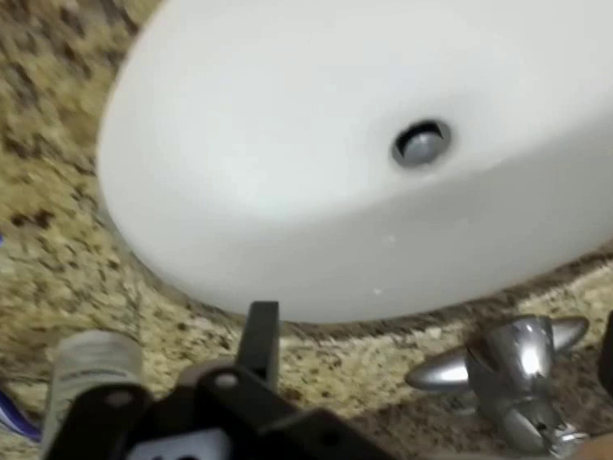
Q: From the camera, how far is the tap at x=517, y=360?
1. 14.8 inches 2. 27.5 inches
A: 1
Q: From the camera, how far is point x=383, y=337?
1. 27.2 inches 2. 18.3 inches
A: 2
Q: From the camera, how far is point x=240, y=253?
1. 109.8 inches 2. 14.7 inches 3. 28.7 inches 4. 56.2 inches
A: 2
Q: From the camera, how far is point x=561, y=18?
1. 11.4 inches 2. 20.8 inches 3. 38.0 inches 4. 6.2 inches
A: 1
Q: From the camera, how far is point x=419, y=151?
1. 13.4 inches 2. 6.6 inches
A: 1
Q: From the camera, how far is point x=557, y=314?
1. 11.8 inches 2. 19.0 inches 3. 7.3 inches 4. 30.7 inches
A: 2
